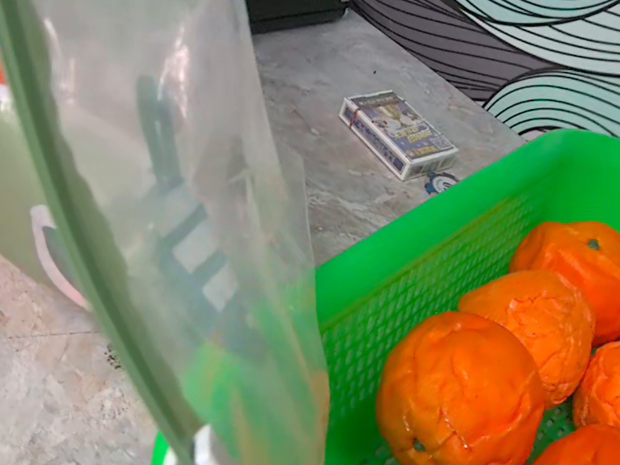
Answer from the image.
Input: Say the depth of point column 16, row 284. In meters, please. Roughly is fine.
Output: 0.28
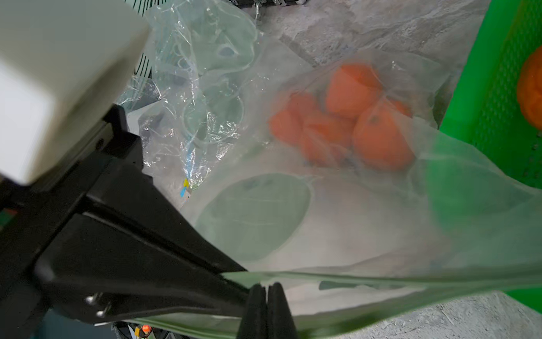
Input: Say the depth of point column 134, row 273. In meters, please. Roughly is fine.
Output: 0.09
